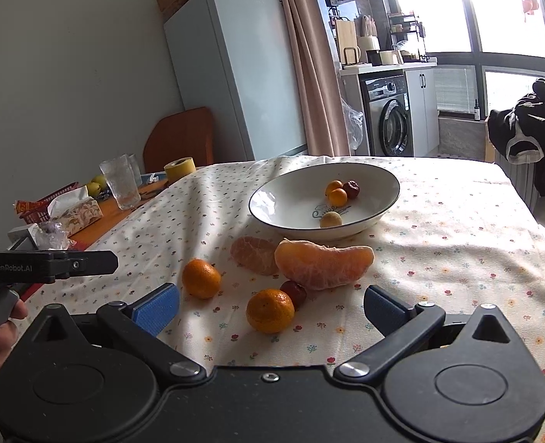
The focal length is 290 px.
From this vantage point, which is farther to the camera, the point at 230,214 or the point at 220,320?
the point at 230,214

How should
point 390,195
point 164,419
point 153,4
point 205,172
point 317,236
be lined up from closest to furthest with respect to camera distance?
point 164,419, point 317,236, point 390,195, point 205,172, point 153,4

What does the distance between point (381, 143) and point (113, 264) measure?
1.869 meters

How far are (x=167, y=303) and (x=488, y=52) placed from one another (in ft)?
9.561

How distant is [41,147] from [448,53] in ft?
10.429

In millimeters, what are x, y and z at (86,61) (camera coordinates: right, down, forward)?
(-926, -794, 1050)

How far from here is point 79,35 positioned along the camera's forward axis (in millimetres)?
970

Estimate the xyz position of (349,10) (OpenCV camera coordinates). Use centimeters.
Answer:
(75.8, -206.0, 218.9)

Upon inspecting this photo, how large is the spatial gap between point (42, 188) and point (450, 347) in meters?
1.544

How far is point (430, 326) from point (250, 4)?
4.441 feet

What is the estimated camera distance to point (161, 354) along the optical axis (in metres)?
0.062

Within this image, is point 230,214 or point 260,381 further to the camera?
point 230,214

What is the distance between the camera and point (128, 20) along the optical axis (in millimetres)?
1109

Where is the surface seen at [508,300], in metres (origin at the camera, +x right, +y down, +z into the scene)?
(0.211, 0.072, 0.186)

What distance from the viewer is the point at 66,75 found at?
100.3 centimetres

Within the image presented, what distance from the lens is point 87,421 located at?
0.113 ft

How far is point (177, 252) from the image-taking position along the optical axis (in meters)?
0.393

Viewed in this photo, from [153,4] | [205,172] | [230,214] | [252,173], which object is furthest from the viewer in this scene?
[153,4]

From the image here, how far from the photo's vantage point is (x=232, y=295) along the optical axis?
0.294 meters

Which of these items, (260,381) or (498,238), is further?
(498,238)

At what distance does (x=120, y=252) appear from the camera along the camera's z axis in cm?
43.5

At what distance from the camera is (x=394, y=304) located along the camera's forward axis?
103 millimetres

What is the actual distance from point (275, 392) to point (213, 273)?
24.5 centimetres
